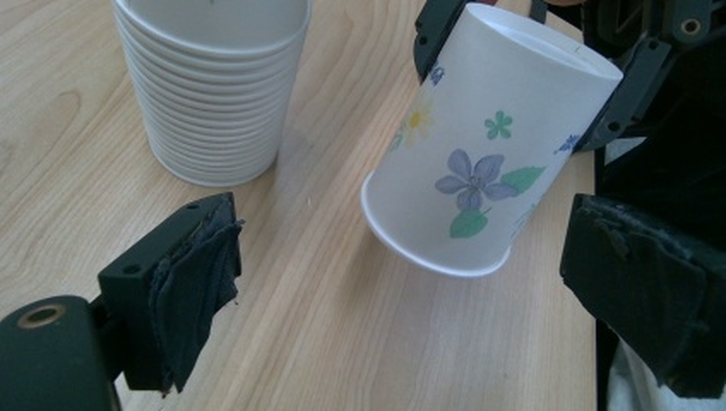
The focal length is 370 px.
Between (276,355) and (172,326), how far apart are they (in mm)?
123

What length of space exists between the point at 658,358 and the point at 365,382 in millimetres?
143

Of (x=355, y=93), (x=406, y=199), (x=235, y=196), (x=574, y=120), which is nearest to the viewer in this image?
(x=574, y=120)

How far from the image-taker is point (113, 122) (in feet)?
0.67

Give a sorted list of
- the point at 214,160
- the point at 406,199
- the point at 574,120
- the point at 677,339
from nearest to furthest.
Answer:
the point at 677,339
the point at 574,120
the point at 406,199
the point at 214,160

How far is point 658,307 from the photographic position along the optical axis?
6.5 cm

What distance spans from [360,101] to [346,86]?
0.053ft

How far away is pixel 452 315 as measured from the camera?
0.22 m

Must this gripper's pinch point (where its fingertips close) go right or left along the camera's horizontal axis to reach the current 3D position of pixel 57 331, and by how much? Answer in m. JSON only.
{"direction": "left", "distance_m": 0.054}

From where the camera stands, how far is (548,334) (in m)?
0.23

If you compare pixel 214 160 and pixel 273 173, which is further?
pixel 273 173

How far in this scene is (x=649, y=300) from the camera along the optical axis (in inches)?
2.59

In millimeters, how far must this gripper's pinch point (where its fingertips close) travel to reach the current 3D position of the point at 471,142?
37

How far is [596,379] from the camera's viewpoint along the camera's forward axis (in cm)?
23.0

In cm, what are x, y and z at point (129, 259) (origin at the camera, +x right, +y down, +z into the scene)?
(-3.9, 0.9, 6.2)

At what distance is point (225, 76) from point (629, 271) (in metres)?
0.14

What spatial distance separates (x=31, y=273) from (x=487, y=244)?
19.1 cm

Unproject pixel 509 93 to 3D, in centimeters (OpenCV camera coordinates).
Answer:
(4.2, -3.2, 10.7)

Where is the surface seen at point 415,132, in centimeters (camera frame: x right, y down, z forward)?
(1.8, -2.5, 12.9)

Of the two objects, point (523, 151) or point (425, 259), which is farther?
point (425, 259)

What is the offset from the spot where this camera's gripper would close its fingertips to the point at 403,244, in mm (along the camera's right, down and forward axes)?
(6, 7, 28)

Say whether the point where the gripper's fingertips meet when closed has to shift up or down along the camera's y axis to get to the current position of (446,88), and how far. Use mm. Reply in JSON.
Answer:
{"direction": "up", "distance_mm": 45}

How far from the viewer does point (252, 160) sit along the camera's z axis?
7.75 inches

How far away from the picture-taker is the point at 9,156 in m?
0.18

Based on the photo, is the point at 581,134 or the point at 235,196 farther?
the point at 235,196

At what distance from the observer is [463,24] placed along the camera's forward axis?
4.41 inches

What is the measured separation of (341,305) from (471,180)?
0.11 metres
